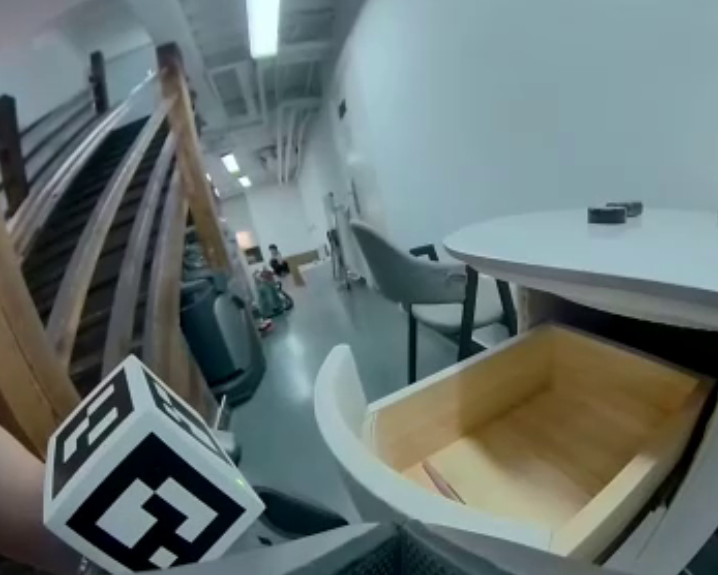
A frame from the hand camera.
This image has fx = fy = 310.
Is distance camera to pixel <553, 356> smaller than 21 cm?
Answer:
no
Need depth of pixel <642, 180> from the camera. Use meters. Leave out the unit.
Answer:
0.578
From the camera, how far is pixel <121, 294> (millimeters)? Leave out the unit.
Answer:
891
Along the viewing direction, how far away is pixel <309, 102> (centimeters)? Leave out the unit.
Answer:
367.6
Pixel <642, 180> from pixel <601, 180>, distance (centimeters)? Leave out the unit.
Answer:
12.3
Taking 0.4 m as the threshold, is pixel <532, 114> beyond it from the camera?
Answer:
yes
